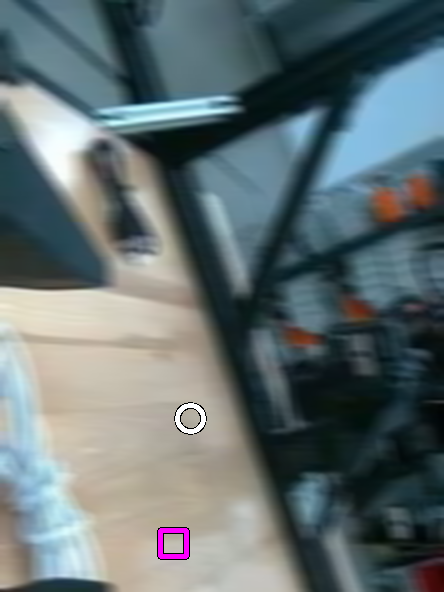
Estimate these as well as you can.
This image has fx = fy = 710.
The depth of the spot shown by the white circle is 61.1 centimeters.
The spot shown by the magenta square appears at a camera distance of 49.2 centimeters.
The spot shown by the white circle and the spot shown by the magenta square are 13.8 centimeters apart.
